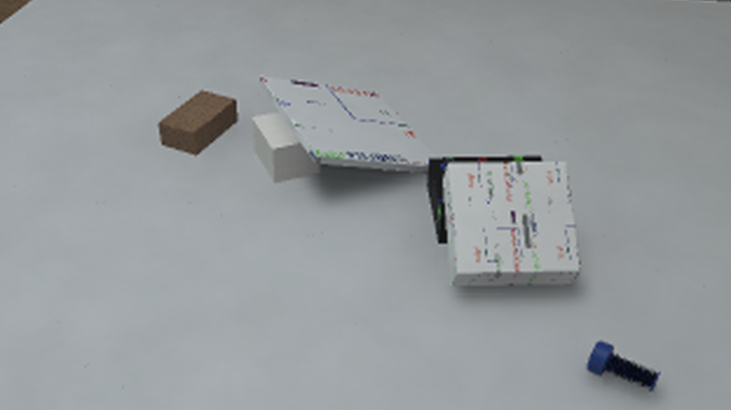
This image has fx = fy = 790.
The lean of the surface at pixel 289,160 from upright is 0 deg.
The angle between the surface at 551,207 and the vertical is 60 deg.
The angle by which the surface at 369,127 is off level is 20 deg.
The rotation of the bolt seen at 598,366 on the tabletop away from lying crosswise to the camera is 32 deg.
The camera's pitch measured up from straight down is 53 deg.
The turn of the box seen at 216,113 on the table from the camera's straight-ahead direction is 25 deg.
